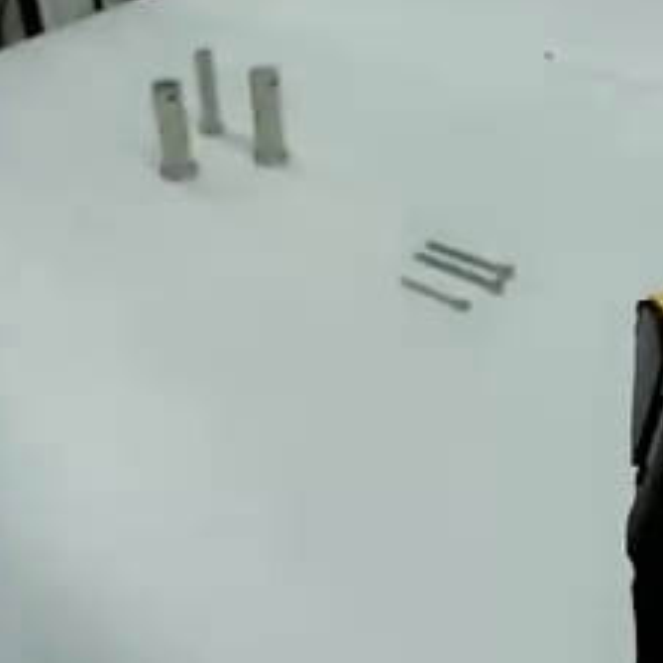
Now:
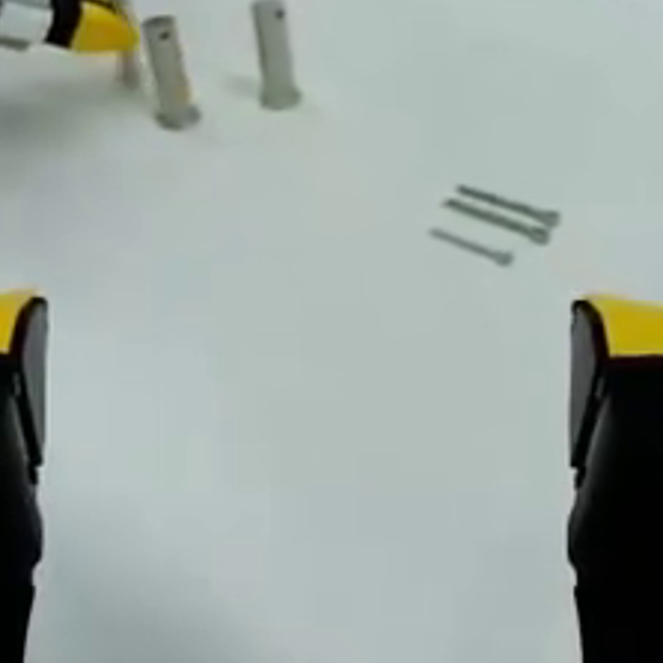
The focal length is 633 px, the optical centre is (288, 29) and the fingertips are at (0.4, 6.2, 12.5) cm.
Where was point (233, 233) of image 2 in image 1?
[223, 275]
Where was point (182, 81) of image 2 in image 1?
[183, 138]
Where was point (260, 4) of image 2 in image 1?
[256, 72]
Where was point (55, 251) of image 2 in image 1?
[48, 288]
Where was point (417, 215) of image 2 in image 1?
[390, 266]
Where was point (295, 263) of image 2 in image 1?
[279, 303]
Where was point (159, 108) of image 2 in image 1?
[160, 161]
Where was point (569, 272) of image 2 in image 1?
[523, 320]
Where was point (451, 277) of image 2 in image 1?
[417, 325]
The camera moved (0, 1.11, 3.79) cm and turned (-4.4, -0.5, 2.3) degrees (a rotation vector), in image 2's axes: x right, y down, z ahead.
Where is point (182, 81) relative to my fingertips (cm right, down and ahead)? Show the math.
Match in image 1: (183, 138)
Lens distortion: too large to triangulate
Depth ≈ 35.6 cm
Right of the camera = (x - centre x) · depth / focal length = (182 - 288) · 35.6 / 633 = -6.0 cm
Down from the camera = (y - centre y) · depth / focal length = (81 - 29) · 35.6 / 633 = 2.9 cm
From the fingertips = (right, down, depth) - fingertips = (-6.0, 2.9, 35.6) - (0.4, 6.2, 12.5) = (-6.4, -3.3, 23.1) cm
Between the fingers? no
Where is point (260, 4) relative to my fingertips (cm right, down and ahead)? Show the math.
Match in image 1: (256, 72)
Lens distortion: small
Corrected for the turn = (256, 72) rotated by (4.4, 0.5, -2.3) degrees = (262, 24)
Disparity in y = 24 - 4 = 20 px
Pixels from centre = 24 - 29 = -5 px
Depth = (focal length · move down - pixels from centre · move ahead) / disparity = (633 · 1.11 - (-5) · 3.79) / 20 = (702.63 - (-18.95)) / 20 = 721.58 / 20 = 36.1 cm
Right of the camera = (x - centre x) · depth / focal length = (260 - 288) · 36.1 / 633 = -1.6 cm
Down from the camera = (y - centre y) · depth / focal length = (4 - 29) · 36.1 / 633 = -1.4 cm
From the fingertips = (right, down, depth) - fingertips = (-1.6, -1.4, 36.1) - (0.4, 6.2, 12.5) = (-2.0, -7.6, 23.6) cm
Between the fingers? no
